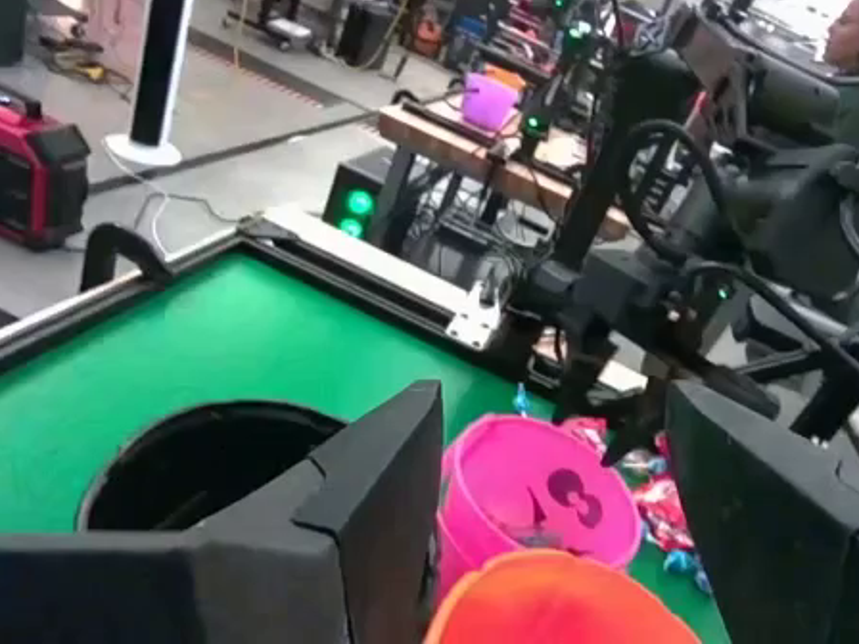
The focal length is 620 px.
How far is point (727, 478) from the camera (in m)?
0.083
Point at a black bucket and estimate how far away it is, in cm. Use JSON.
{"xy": [219, 449], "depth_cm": 37.7}
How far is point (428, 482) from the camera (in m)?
0.093
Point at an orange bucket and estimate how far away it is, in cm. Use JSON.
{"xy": [543, 597], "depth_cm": 36.9}
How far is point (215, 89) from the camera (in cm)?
400.4
